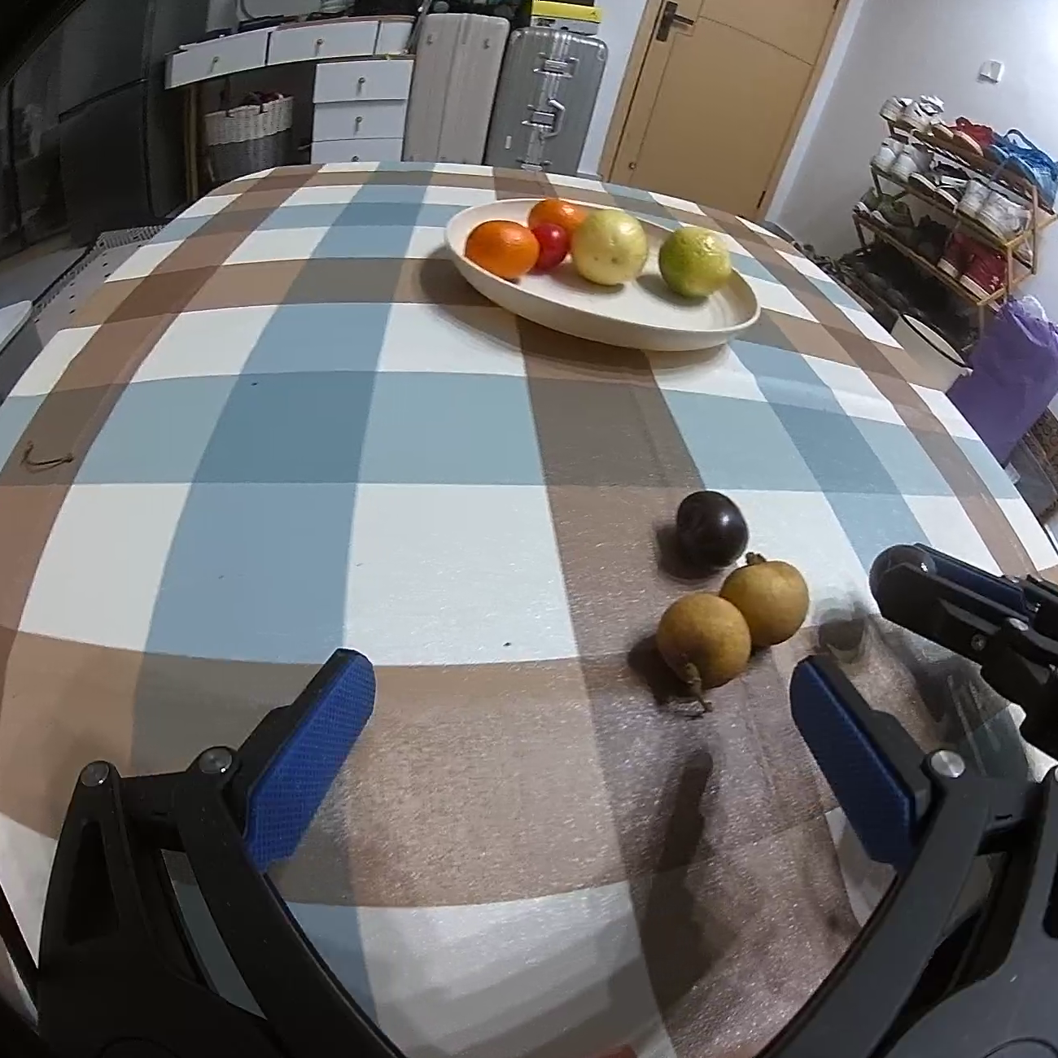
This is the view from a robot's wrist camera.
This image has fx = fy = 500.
> Suppose the fingers open to 1 cm. Is the small brown fruit located at (701, 637) too wide to slip between them? Return a boolean.
true
> Tell me whether the white plate located at (657, 328) has to head closer to the camera or farther from the camera to reach the small brown fruit located at (701, 637).
closer
> For the brown round fruit located at (769, 592) to reach the white plate located at (657, 328), which depth direction relative to the camera is needed: farther or closer?
farther
> On screen, is the white plate located at (657, 328) positioned down or up compared with the brown round fruit located at (769, 592)?
up
> If the white plate located at (657, 328) were slid to the small brown fruit located at (701, 637), which way would it move in the image, down or up?
down
